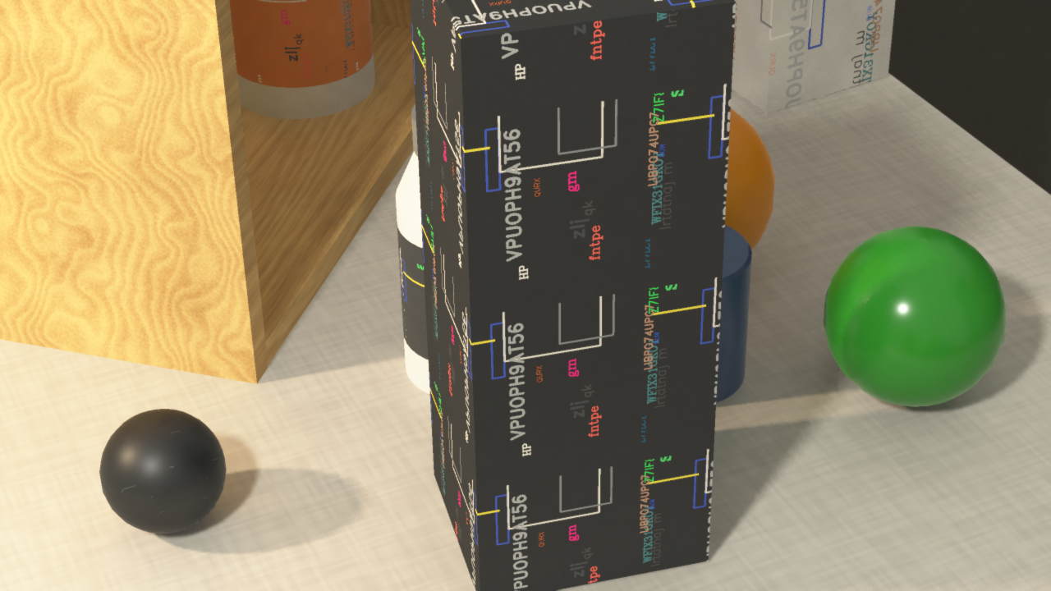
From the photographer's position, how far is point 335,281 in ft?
2.55

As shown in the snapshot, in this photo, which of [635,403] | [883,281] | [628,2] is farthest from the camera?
[883,281]

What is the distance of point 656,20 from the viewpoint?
53.0 cm

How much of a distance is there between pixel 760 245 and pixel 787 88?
0.360ft

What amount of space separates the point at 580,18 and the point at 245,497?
0.23 m

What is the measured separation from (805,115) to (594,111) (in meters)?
0.35

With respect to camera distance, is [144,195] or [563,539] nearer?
[563,539]

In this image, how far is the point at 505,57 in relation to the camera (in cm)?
52.5

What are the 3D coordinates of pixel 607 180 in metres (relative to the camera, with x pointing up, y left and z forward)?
(0.031, -0.022, 0.554)

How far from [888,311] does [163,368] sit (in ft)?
0.84

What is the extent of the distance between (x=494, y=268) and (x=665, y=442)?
0.289ft

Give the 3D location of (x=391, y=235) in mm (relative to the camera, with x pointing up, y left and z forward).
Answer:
(24, 53, 804)

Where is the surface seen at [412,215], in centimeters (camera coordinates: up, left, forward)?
(2.7, 3.8, 68.0)

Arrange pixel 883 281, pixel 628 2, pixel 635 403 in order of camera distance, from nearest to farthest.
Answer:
1. pixel 628 2
2. pixel 635 403
3. pixel 883 281

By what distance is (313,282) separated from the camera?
0.77 meters

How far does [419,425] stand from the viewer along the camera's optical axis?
70.4 centimetres

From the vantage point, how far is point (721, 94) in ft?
1.80

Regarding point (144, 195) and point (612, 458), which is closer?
point (612, 458)

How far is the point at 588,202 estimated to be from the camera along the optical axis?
21.90 inches

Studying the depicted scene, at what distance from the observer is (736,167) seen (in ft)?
2.41

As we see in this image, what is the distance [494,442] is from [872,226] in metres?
0.27

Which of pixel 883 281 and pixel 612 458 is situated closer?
pixel 612 458

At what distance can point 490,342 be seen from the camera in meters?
0.57
